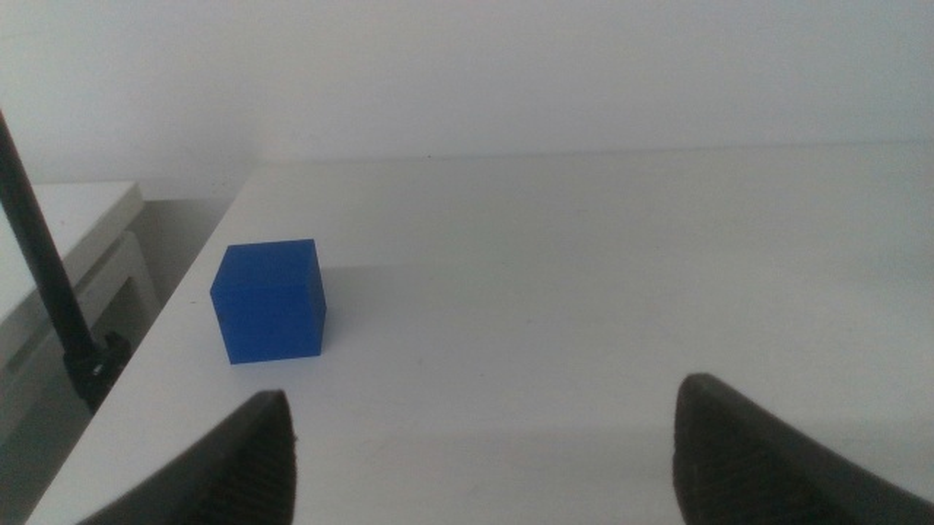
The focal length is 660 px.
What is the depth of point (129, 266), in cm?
60.6
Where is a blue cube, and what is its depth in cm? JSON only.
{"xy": [269, 299], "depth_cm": 36.5}
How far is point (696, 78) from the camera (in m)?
0.59
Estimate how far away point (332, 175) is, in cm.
61.5
